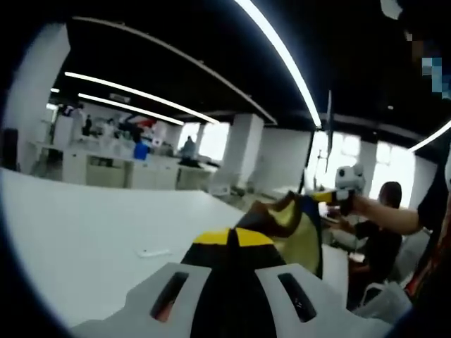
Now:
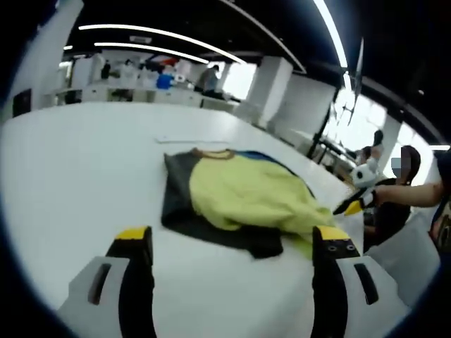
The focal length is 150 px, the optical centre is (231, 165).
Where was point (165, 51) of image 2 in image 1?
[142, 112]
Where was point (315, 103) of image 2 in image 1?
[291, 153]
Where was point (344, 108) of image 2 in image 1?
[319, 157]
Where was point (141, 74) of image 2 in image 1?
[119, 140]
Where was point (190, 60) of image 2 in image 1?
[166, 122]
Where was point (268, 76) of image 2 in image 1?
[242, 133]
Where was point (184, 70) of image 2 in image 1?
[161, 133]
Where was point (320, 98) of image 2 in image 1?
[296, 147]
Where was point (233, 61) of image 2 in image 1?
[207, 122]
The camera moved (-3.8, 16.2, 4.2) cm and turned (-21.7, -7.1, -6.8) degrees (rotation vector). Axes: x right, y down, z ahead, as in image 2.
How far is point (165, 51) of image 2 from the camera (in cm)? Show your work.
Match in image 1: (142, 112)
Lens distortion: too large to triangulate
Estimated depth ~ 426.2 cm
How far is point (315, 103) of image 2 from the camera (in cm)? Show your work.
Match in image 1: (291, 153)
Lens distortion: too large to triangulate
Estimated depth ~ 381.4 cm
